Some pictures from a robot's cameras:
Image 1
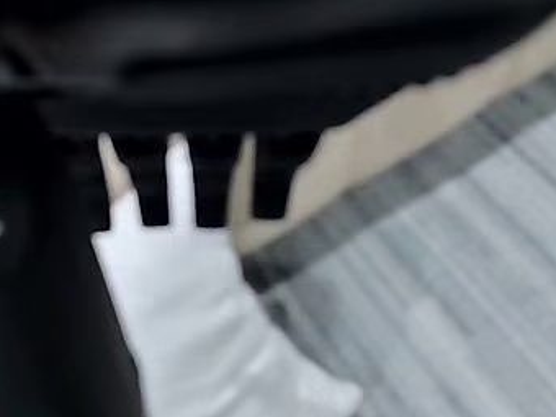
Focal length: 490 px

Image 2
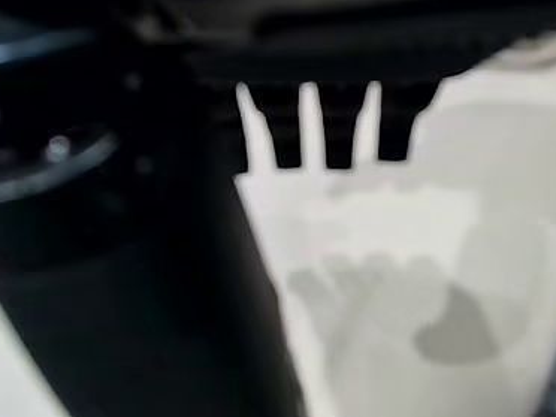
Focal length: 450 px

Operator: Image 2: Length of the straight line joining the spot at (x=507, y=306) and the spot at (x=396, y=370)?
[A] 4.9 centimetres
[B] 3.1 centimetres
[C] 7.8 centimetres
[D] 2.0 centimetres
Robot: [C] 7.8 centimetres
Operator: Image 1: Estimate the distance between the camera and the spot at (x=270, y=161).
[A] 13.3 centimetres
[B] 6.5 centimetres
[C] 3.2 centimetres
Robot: [A] 13.3 centimetres
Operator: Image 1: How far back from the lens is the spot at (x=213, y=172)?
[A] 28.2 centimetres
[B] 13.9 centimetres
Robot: [B] 13.9 centimetres
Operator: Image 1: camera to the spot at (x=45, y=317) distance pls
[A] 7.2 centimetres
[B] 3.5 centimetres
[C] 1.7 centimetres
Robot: [A] 7.2 centimetres
